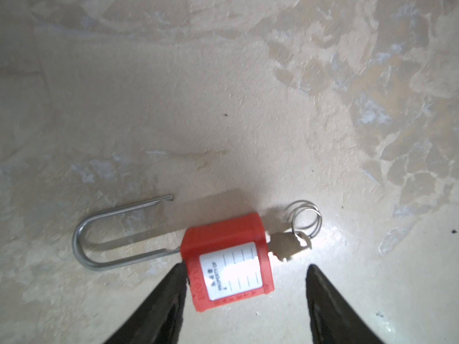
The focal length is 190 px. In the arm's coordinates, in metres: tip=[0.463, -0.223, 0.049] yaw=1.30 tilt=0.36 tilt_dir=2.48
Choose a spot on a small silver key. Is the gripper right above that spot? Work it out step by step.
Small silver key: pixel (285, 244)
Spot straight below the gripper: (243, 269)
Offset right in the picture ≈ 0.031 m
Offset up in the picture ≈ -0.003 m
Picture right, in the arm's axes = (cos(yaw), sin(yaw)) = (cos(1.30), sin(1.30)) = (0.267, 0.964)
Picture up, in the arm's axes = (-sin(yaw), cos(yaw)) = (-0.964, 0.267)
Move = offset right × picture right + offset up × picture up = 0.031 × (0.267, 0.964) + (-0.003) × (-0.964, 0.267) = (0.011, 0.029) m
Target = tip + move = (0.463, -0.223) + (0.011, 0.029) = (0.474, -0.194) m
Distance to move = √(0.011² + 0.029²) = 0.031 m
Lined up (within 0.02 m)? 0.031 ≥ 0.02, so no
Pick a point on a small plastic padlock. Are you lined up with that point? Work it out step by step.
Small plastic padlock: pixel (224, 248)
Spot straight below the gripper: (243, 269)
Offset right in the picture ≈ -0.010 m
Offset up in the picture ≈ 0.011 m
Picture right, in the arm's axes = (cos(yaw), sin(yaw)) = (cos(1.30), sin(1.30)) = (0.267, 0.964)
Picture up, in the arm's axes = (-sin(yaw), cos(yaw)) = (-0.964, 0.267)
Move = offset right × picture right + offset up × picture up = -0.010 × (0.267, 0.964) + 0.011 × (-0.964, 0.267) = (-0.013, -0.007) m
Target = tip + move = (0.463, -0.223) + (-0.013, -0.007) = (0.450, -0.230) m
Distance to move = √((-0.013)² + (-0.007)²) = 0.015 m
Lined up (within 0.02 m)? 0.015 < 0.02, so yes
